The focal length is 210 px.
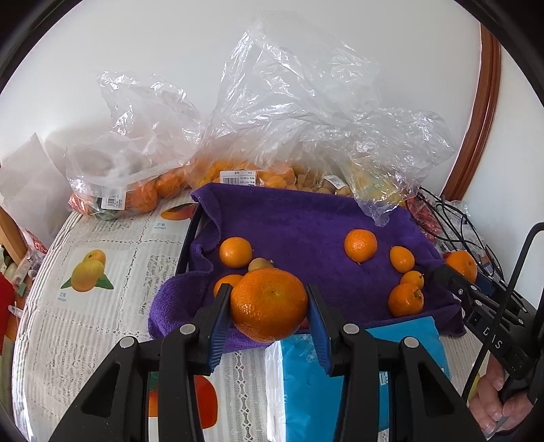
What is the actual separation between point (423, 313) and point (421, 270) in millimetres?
102

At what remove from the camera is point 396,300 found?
0.19 meters

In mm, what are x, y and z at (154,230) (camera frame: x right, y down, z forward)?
(-150, -8, 247)

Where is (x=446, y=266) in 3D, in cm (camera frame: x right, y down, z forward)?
(16.7, 2.9, 14.2)

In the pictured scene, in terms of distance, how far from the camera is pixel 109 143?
0.17 metres

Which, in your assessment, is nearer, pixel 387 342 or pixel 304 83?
pixel 387 342

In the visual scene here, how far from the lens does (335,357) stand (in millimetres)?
64

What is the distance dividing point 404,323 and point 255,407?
14.2cm

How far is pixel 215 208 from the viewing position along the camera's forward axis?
261mm

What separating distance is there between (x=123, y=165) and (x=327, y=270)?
0.27 m

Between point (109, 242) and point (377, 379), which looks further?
point (109, 242)

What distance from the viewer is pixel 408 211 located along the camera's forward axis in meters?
0.31

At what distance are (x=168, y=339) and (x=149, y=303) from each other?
141 millimetres

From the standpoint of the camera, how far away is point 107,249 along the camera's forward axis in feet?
0.70

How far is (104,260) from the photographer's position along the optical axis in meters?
0.20

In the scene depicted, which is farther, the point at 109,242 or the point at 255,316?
the point at 109,242

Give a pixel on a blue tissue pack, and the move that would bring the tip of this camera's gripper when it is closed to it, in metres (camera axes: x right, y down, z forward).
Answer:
(312, 391), offset (0.026, 0.056, -0.034)

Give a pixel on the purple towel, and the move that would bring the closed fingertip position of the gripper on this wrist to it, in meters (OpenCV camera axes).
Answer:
(306, 221), offset (0.055, -0.056, 0.168)

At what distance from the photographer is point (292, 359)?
4.42 inches
